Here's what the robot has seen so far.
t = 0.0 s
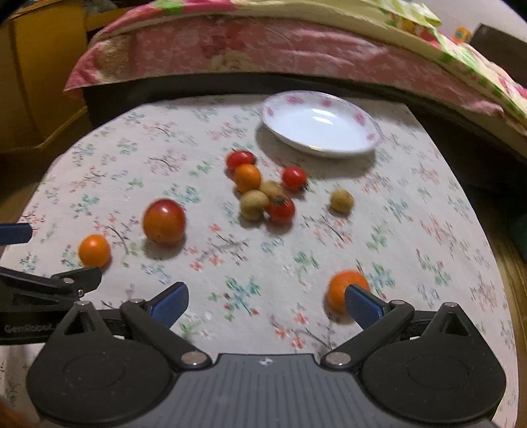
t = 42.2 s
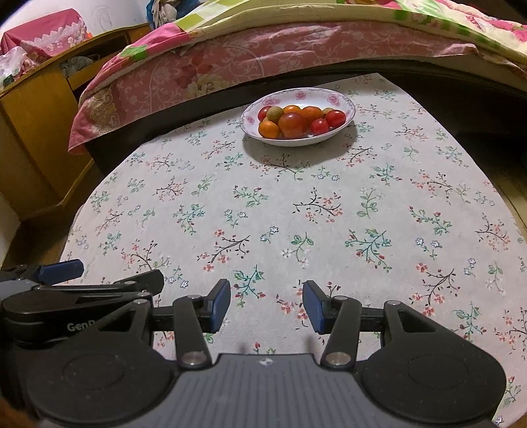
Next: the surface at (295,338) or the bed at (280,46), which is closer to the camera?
The surface at (295,338).
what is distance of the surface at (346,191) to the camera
Around 10.8 inches.
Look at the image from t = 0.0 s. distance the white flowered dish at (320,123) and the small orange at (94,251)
Around 14.1 inches.
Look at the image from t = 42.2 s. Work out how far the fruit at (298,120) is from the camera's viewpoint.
Around 12.5 inches.
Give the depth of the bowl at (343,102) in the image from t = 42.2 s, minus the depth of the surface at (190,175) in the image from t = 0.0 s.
2.7 inches.
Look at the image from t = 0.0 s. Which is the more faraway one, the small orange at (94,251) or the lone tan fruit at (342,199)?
The lone tan fruit.
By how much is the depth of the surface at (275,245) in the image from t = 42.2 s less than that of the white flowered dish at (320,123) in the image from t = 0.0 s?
4.4 inches.
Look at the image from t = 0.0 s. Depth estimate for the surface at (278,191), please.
Around 9.8 inches.
